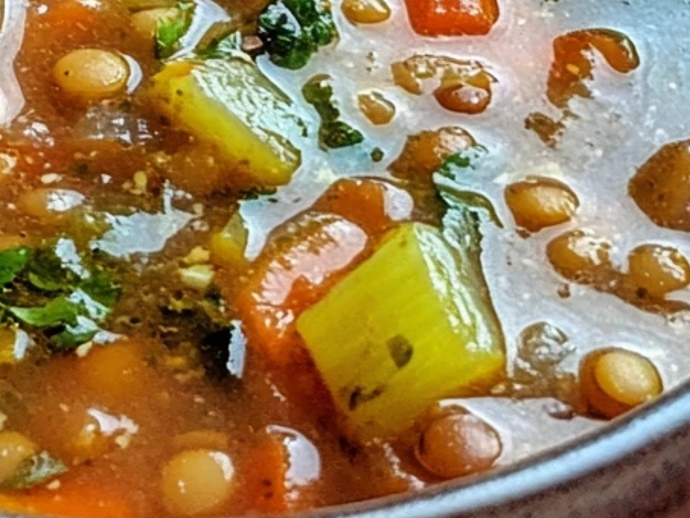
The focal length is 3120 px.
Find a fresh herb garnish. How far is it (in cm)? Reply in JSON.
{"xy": [20, 294], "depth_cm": 27.3}
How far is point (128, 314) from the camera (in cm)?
27.1
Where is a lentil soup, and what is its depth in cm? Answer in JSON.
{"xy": [188, 66], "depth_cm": 28.9}
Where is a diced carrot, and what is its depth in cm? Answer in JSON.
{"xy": [66, 500], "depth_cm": 26.1}
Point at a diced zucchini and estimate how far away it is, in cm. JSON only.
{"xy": [405, 328], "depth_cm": 26.6}
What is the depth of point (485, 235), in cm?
27.7
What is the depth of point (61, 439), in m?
0.264
